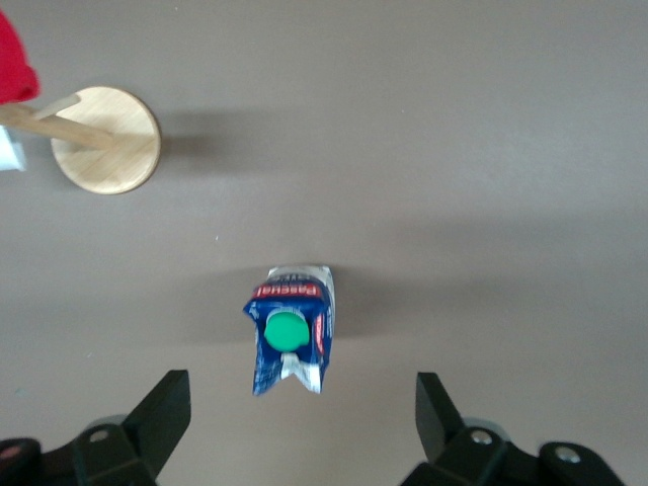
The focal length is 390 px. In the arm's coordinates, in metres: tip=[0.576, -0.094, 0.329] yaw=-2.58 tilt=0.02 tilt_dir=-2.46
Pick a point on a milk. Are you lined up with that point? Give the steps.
Milk: pixel (290, 328)
Going straight down, the gripper lands at: (310, 309)
Gap right in the image ≈ -0.015 m
Gap up in the image ≈ -0.013 m
Image right, in the arm's axes = (cos(yaw), sin(yaw)) = (cos(-2.58), sin(-2.58)) = (-0.846, -0.533)
Image up, in the arm's axes = (-sin(yaw), cos(yaw)) = (0.533, -0.846)
Move = gap right × image right + gap up × image up = -0.015 × (-0.846, -0.533) + (-0.013) × (0.533, -0.846) = (0.006, 0.019) m
New position = tip + move = (0.576, -0.094) + (0.006, 0.019) = (0.582, -0.075) m
Distance to move = √(0.006² + 0.019²) = 0.01992 m
Lined up (within 0.02 m)? 0.01992 < 0.02, so yes
